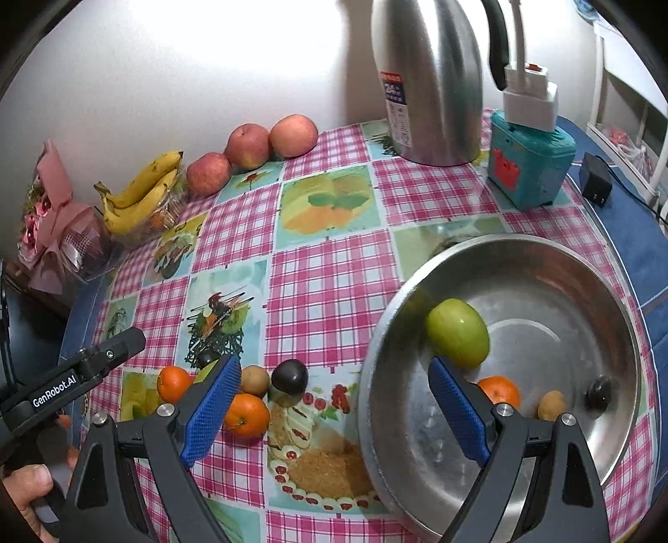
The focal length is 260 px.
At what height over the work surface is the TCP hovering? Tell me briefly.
The drop is 67 mm.
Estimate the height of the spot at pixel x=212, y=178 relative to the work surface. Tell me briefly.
Its height is 27 mm.
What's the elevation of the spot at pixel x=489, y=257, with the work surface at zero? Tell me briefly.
Its height is 23 mm.
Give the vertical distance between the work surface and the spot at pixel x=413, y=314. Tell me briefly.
It's 21 mm up.
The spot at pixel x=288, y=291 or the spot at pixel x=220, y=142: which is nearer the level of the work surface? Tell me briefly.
The spot at pixel x=288, y=291 is lower.
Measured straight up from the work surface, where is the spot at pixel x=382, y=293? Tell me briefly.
Its height is 0 mm.
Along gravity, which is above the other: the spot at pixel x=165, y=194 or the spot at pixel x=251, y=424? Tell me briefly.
The spot at pixel x=165, y=194 is higher.
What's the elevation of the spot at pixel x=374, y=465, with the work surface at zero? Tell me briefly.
Its height is 34 mm.
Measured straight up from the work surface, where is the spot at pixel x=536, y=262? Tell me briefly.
Its height is 20 mm.
